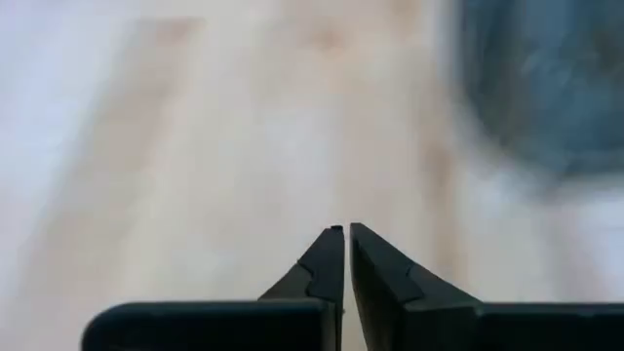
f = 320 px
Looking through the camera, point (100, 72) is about 176mm away.
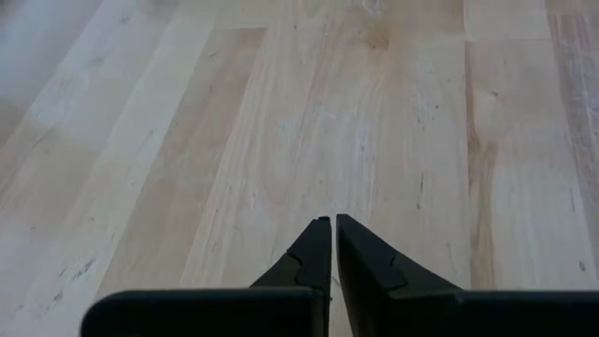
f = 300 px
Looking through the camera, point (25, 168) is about 217mm away.
